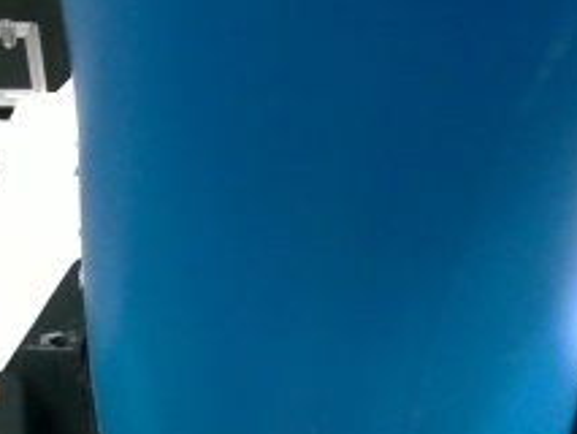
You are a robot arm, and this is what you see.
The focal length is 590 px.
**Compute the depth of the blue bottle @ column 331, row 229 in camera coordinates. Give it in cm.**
Estimated at 4.7 centimeters.

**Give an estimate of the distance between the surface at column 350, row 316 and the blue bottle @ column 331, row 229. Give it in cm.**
Roughly 0.8 centimeters.

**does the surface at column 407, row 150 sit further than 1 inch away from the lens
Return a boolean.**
true

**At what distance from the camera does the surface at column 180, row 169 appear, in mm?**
Around 47 millimeters.

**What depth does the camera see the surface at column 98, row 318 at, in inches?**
The depth is 2.4 inches.

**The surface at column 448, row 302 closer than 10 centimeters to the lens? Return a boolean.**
true

